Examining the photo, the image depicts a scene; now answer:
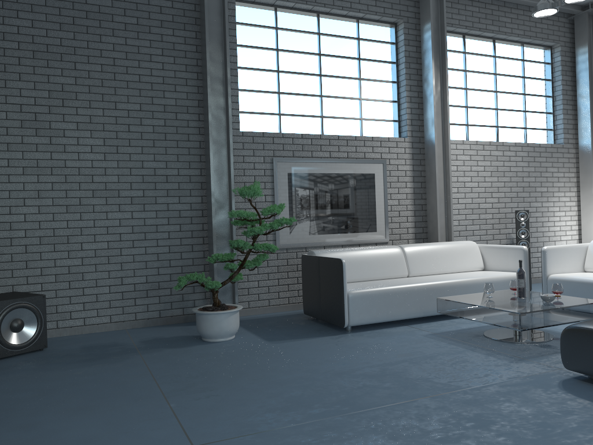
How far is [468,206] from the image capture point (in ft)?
22.5

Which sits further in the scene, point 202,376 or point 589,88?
point 589,88

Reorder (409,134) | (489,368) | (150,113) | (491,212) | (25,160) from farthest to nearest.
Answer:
(491,212) > (409,134) > (150,113) > (25,160) > (489,368)

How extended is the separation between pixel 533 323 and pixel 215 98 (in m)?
3.57

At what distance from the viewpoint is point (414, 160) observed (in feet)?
21.3

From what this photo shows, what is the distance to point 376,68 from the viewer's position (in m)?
6.52

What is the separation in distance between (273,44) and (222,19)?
0.83 meters

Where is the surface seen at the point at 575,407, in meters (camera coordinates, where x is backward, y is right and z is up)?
(-2.63, 1.43, -0.94)

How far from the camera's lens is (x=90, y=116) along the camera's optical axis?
496cm

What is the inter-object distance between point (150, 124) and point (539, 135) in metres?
5.68

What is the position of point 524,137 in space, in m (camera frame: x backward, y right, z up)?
(-7.54, 3.35, 1.25)

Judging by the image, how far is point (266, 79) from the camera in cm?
591

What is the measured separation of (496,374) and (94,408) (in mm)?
2403

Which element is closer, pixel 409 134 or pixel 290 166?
pixel 290 166

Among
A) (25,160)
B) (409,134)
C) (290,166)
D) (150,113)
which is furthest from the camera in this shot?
(409,134)

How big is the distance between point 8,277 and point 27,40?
7.15 ft

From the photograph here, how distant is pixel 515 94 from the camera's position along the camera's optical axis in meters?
7.48

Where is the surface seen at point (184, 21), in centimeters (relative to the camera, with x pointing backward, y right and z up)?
(-534, -116, 209)

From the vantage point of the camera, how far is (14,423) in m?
2.68

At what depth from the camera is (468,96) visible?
7.12m

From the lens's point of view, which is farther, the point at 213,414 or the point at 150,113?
the point at 150,113

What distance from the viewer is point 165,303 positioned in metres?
5.22

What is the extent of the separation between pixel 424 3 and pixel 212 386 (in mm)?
5327
